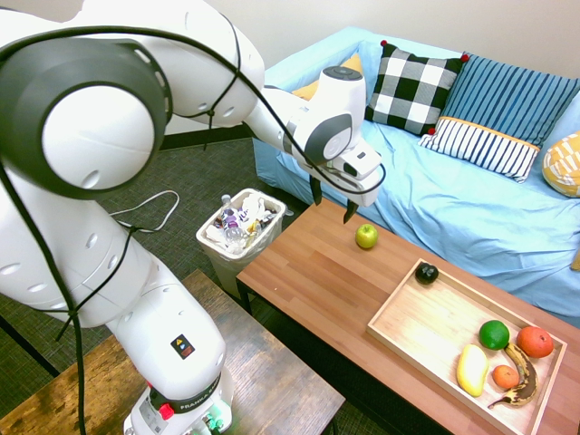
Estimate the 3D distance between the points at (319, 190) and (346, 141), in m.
0.240
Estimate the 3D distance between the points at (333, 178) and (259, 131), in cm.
20.7
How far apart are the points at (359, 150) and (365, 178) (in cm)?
5.6
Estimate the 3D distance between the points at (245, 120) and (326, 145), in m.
0.195
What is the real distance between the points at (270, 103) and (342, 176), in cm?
22.2
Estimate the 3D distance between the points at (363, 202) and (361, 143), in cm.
11.9
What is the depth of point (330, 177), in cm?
77.4
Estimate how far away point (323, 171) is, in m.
0.780
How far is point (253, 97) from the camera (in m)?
0.399
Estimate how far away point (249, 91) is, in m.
0.389
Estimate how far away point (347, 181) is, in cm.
73.9
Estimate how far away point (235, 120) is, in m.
0.421
